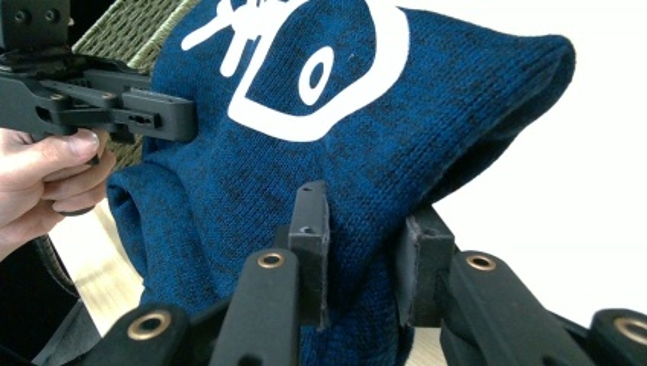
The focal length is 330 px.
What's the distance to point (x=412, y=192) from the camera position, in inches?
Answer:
around 3.0 inches
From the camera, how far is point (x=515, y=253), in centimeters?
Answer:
around 18.7 centimeters
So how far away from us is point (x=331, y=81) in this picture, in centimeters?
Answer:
around 9.9 centimeters
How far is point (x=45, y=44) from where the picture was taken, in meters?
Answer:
around 0.208 meters
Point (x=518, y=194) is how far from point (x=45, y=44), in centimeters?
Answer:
around 31.0 centimeters
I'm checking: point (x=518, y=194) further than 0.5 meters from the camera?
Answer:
no
